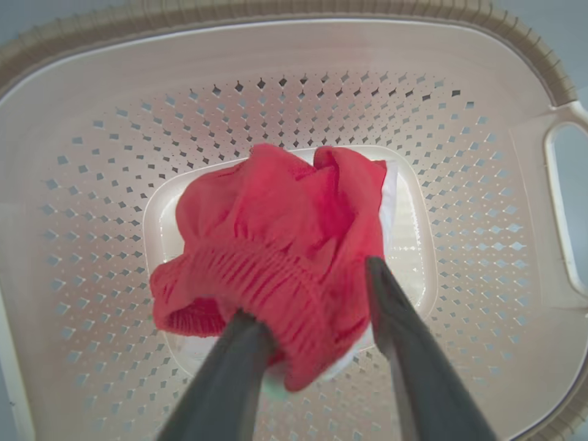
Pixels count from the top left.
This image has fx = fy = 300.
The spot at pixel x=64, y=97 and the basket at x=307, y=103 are 4.4 inches apart.
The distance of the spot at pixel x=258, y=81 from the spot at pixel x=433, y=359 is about 5.5 inches.
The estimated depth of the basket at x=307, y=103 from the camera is 6.8 inches.
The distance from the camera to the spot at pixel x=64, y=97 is 4.9 inches.
